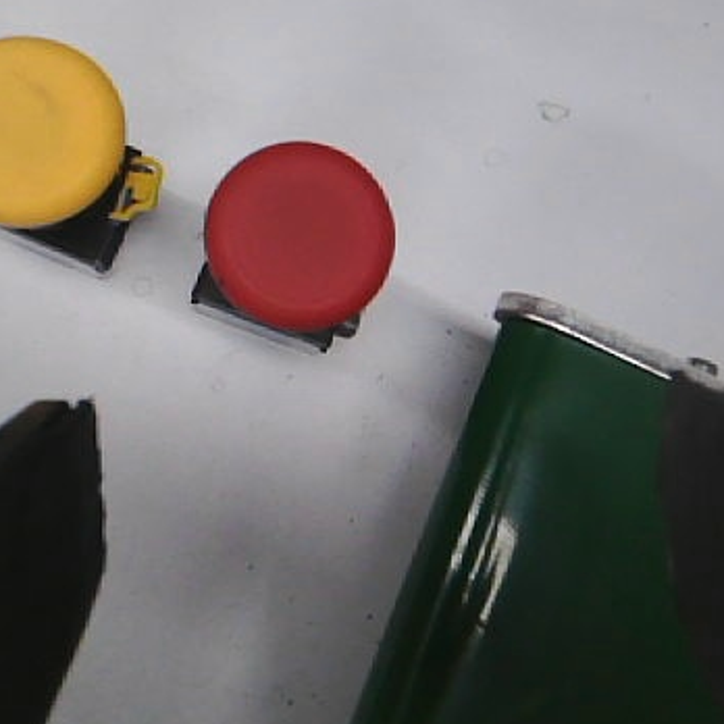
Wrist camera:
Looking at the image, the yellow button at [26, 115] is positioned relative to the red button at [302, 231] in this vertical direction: up.
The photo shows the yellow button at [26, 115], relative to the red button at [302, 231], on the left.
